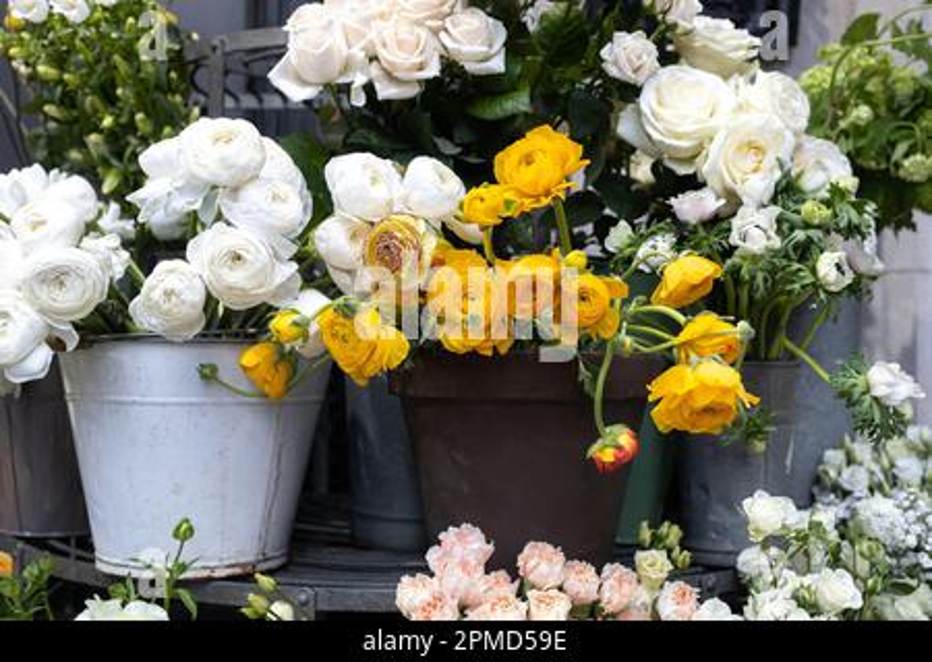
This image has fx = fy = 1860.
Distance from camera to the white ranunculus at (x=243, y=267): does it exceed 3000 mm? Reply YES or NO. NO
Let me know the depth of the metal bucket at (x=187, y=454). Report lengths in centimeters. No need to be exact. 164 cm
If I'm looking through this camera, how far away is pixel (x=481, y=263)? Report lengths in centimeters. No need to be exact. 159 cm
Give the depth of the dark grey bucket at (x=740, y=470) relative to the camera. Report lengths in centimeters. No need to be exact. 181 cm
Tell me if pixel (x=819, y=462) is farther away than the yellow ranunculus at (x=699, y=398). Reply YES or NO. YES
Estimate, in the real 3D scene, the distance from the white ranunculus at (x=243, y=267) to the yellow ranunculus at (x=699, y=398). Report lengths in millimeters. 402 mm
